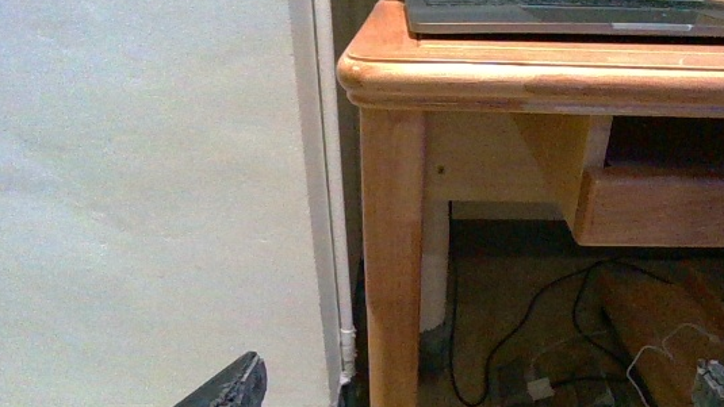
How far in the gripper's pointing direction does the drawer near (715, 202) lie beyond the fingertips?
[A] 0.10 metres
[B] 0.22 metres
B
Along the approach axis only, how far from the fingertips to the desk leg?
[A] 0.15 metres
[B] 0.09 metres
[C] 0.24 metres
C
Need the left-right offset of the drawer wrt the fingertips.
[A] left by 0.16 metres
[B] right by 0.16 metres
B
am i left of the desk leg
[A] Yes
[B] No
B
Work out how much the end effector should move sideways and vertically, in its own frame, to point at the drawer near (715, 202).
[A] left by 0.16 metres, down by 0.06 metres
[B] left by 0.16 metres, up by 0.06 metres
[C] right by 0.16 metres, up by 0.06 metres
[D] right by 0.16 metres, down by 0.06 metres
D
